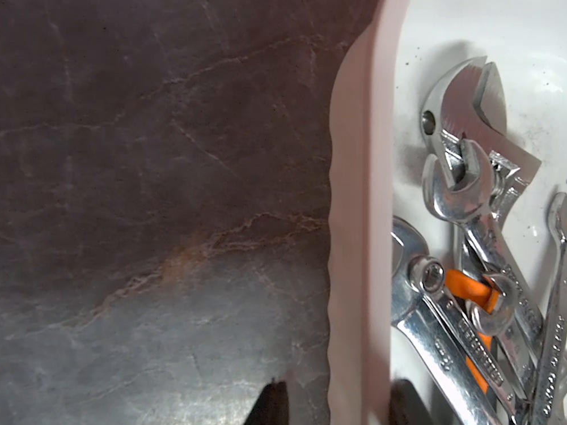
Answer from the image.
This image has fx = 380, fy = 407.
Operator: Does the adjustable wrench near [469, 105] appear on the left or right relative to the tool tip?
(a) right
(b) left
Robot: a
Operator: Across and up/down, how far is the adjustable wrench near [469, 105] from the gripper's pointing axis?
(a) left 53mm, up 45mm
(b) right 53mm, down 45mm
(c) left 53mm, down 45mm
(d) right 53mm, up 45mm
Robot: d
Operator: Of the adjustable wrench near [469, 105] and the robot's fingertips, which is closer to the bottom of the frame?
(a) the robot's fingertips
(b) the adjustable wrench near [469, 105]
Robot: a
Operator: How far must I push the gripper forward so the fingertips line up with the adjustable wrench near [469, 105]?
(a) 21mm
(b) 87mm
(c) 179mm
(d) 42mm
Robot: b
